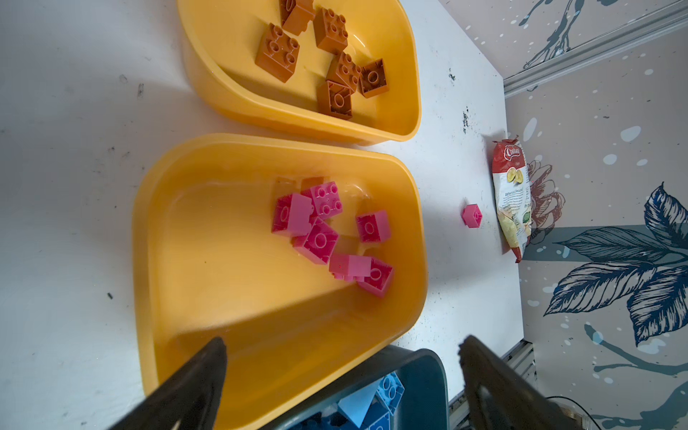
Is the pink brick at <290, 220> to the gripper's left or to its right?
Left
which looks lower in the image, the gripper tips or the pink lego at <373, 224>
The gripper tips
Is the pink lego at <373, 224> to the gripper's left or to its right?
Right
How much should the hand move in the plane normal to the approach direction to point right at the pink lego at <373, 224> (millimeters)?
Right by 36 mm / down by 51 mm
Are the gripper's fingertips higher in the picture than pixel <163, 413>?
Yes
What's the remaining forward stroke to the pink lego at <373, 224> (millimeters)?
~177 mm
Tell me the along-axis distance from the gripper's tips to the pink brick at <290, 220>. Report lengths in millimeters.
~112 mm
